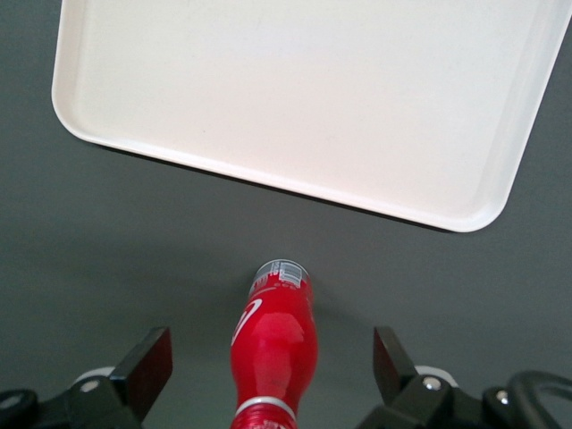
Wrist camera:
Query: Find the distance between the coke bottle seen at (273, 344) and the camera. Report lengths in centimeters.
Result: 19
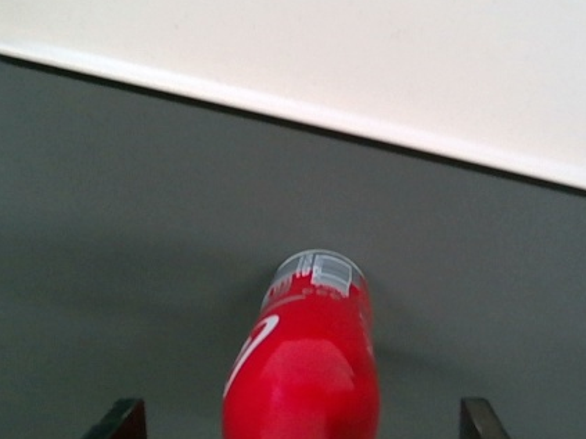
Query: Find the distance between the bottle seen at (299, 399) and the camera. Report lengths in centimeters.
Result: 16
